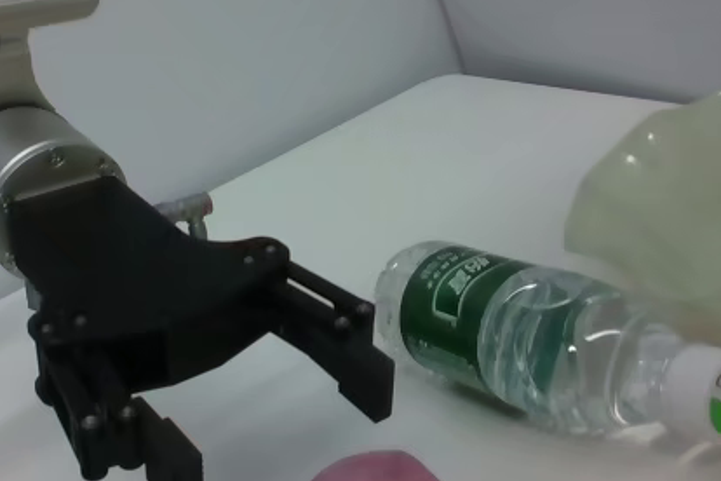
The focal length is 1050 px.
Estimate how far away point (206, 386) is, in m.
0.580
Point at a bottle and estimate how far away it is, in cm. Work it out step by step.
Pixel: (558, 342)
Endpoints: (533, 418), (597, 280)
Size in pixels = √((597 - 533)² + (418 - 280)²) = 152 px
True size ≈ 6.0 cm
Depth = focal length · true size / size in pixels = 1050 · 6.0 / 152 = 41.4 cm
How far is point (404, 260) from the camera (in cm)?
48.7
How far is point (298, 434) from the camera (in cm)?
50.0
